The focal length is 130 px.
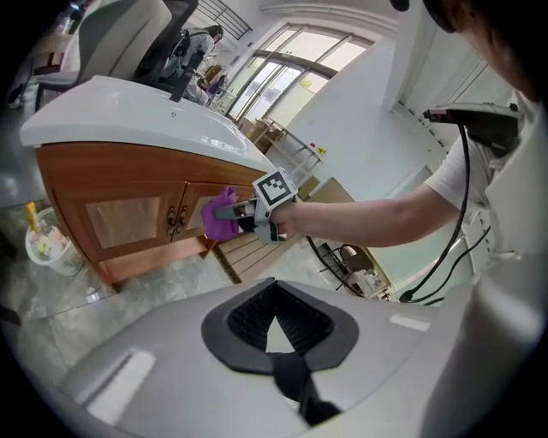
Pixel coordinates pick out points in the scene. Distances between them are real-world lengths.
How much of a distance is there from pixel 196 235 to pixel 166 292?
44.5 centimetres

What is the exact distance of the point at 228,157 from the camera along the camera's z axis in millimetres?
295

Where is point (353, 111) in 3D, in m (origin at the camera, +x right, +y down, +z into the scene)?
(1.498, -1.993, 1.797)

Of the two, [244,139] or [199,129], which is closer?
[199,129]

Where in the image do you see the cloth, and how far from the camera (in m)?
[221, 229], 0.299 m

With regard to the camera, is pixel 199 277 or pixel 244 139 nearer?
pixel 244 139

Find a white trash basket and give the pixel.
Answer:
[47, 249]

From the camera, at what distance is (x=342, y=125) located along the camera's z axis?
195.0 centimetres

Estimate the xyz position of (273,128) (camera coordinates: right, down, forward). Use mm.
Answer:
(-1, -1760, 2274)

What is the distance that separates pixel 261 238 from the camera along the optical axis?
290mm

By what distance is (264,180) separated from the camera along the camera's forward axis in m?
0.245

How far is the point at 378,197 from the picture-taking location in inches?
74.52

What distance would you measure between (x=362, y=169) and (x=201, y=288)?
271.7 cm

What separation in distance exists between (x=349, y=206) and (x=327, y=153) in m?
2.435

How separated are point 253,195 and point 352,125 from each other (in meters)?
2.590

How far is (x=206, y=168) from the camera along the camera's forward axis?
27.7cm

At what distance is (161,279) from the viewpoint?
564 mm

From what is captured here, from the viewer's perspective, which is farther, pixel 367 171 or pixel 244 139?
pixel 367 171

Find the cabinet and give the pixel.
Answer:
[129, 223]

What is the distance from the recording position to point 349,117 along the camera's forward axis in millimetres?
1856
